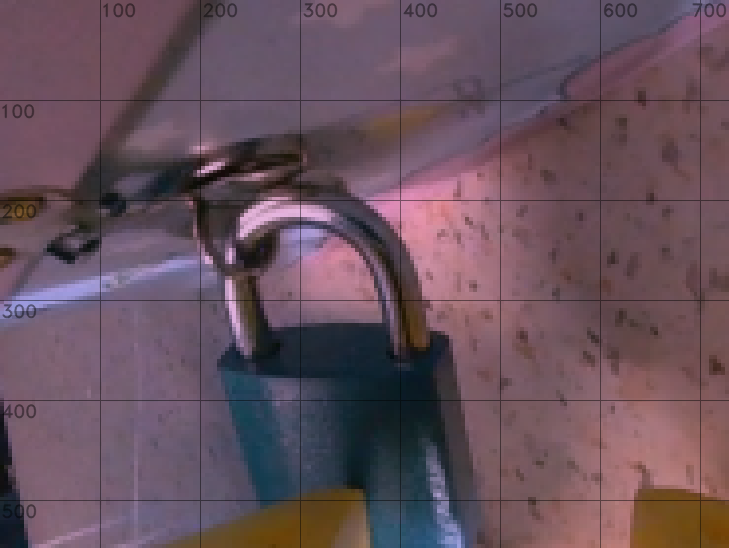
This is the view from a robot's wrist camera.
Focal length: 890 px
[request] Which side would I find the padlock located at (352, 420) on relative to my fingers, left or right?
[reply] left
